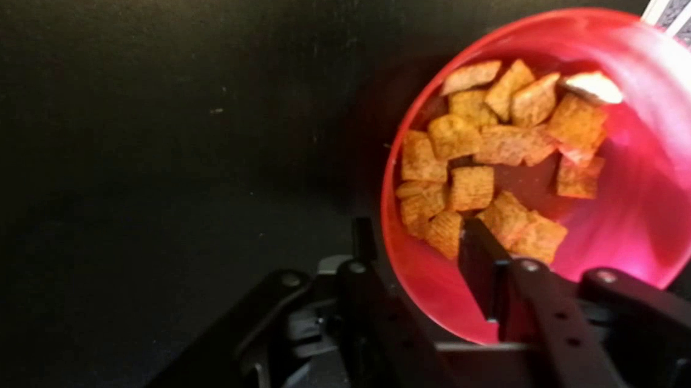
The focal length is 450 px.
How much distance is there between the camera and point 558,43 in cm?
15.7

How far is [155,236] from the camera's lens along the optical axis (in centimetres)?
19.3

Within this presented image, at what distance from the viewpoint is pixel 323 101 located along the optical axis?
0.592ft

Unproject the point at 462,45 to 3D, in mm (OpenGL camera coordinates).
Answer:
(47, 59, -178)

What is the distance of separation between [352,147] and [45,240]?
137mm

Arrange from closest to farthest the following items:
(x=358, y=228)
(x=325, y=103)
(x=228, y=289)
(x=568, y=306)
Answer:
(x=568, y=306), (x=358, y=228), (x=325, y=103), (x=228, y=289)

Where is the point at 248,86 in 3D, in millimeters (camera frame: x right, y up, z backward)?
(-39, 43, -176)

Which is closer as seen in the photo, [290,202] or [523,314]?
[523,314]

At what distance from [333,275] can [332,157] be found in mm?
69

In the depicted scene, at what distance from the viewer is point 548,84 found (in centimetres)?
17.1

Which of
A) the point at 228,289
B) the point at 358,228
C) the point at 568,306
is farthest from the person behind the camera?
the point at 228,289

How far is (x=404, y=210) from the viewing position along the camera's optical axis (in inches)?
7.13

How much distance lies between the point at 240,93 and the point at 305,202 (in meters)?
0.05

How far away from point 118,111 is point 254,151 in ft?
0.18

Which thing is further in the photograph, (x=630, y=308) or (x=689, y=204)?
(x=689, y=204)

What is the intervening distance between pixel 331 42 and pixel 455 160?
69mm

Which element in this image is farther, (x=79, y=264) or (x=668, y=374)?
(x=79, y=264)

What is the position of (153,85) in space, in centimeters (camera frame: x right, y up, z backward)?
(-7.5, 4.3, -17.3)

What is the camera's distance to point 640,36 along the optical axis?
5.45 inches

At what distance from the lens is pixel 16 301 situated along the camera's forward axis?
0.20 m

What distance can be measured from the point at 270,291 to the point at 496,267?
0.07 m

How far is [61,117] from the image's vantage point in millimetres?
174

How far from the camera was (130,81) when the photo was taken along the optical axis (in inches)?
6.78
